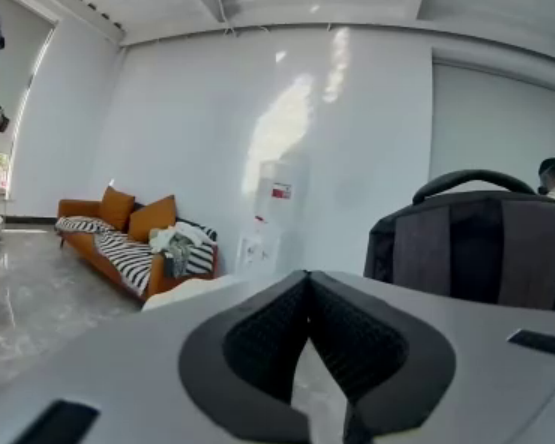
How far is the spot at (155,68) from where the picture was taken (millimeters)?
2232 millimeters

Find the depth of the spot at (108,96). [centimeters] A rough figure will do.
252 centimeters

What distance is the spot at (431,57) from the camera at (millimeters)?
1308 millimeters

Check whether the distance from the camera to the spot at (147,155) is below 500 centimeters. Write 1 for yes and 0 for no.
1

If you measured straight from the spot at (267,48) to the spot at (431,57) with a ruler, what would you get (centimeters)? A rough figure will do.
154 centimeters

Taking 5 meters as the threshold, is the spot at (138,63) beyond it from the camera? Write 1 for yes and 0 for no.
0

